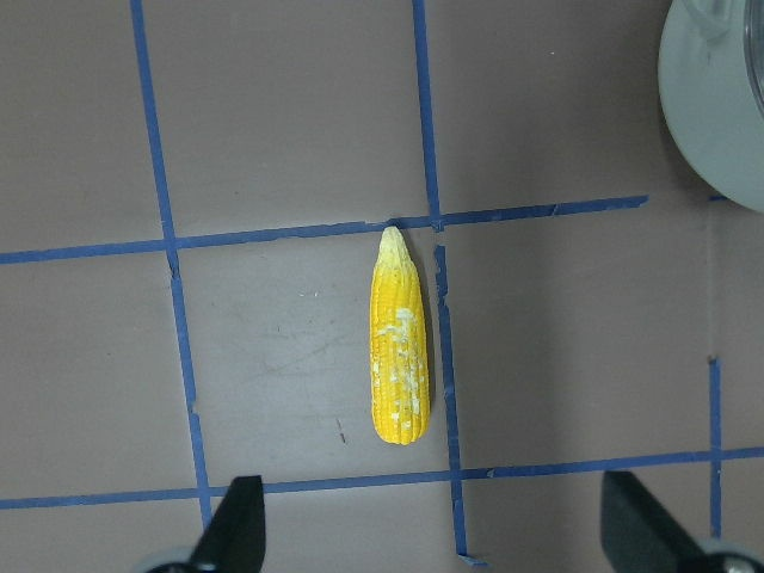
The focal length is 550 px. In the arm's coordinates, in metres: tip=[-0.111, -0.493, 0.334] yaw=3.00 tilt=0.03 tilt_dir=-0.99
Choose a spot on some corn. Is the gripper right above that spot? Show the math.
Corn: pixel (396, 313)
Going straight down, the gripper lands at: (411, 327)
Gap right in the picture ≈ -0.011 m
Gap up in the picture ≈ 0.013 m
Picture right, in the arm's axes = (cos(yaw), sin(yaw)) = (cos(3.00), sin(3.00)) = (-0.990, 0.141)
Picture up, in the arm's axes = (-sin(yaw), cos(yaw)) = (-0.141, -0.990)
Move = gap right × picture right + gap up × picture up = -0.011 × (-0.990, 0.141) + 0.013 × (-0.141, -0.990) = (0.009, -0.014) m
New position = tip + move = (-0.111, -0.493) + (0.009, -0.014) = (-0.102, -0.507) m
Distance to move = √(0.009² + (-0.014)²) = 0.017 m
Lined up (within 0.02 m)? 0.017 < 0.02, so yes
